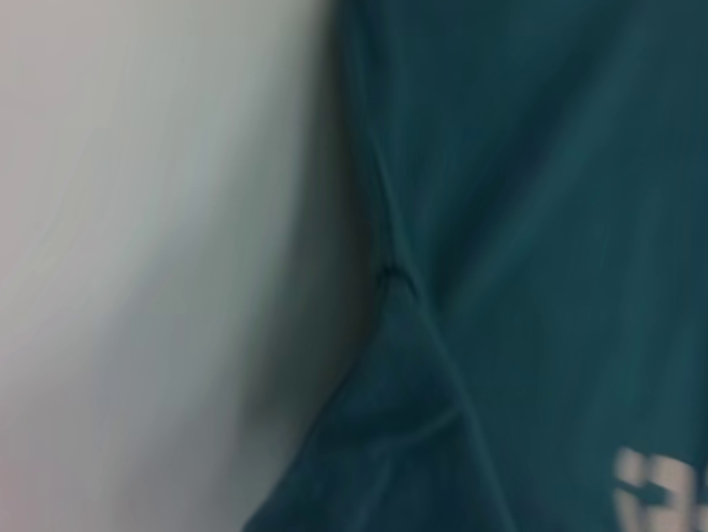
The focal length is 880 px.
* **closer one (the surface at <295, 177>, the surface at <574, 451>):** the surface at <295, 177>
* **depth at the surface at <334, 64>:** 26.6 centimeters
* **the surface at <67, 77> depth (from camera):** 21.0 centimeters
